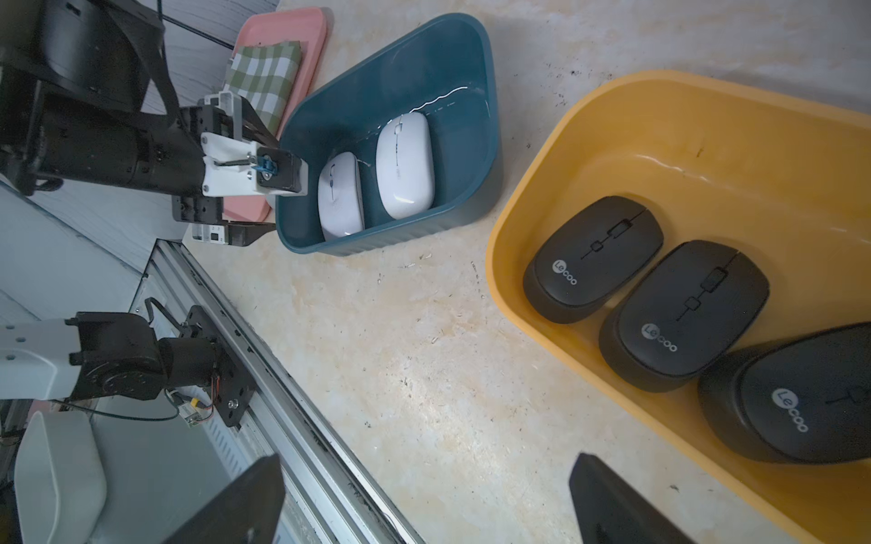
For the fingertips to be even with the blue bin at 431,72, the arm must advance 28.6 centimeters.
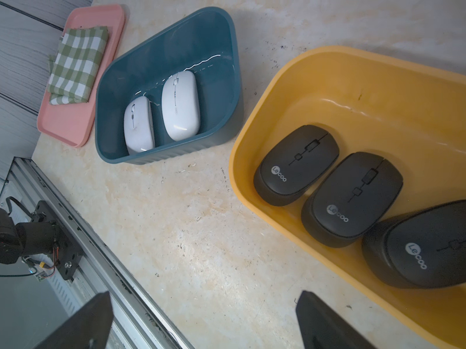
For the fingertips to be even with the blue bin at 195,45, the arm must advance 28.3 centimeters.
